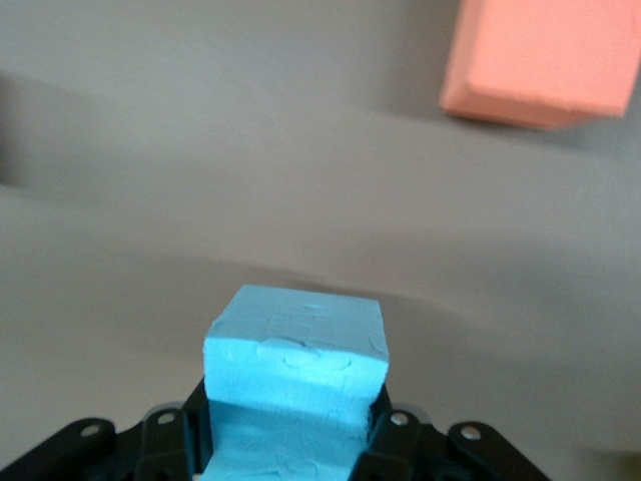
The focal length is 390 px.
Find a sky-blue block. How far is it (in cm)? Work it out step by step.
Location: (296, 360)
Edges: (206, 382), (382, 385)
Span in pixels = √((382 - 206)² + (385 - 382)²) = 176 px
Real span ≈ 5.6 cm
Distance = focal length × real span / span in pixels = 390 × 5.6 / 176 = 12.4 cm
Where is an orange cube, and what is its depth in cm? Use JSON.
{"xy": [539, 64], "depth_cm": 14.8}
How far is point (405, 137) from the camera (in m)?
0.212
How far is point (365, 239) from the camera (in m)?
0.224
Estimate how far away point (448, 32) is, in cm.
20.1
